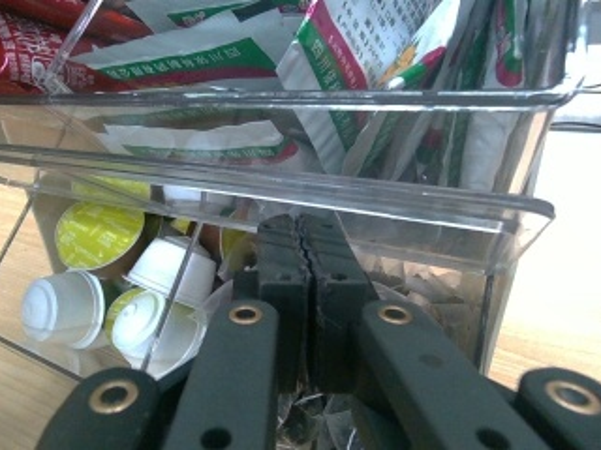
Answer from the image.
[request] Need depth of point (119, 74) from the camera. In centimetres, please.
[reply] 12.8
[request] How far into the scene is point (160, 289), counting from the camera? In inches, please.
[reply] 8.0
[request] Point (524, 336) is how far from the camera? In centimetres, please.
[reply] 25.9
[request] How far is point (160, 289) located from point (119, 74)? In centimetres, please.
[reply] 11.2
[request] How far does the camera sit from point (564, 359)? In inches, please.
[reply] 9.7
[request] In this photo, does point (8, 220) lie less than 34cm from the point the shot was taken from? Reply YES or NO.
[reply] NO
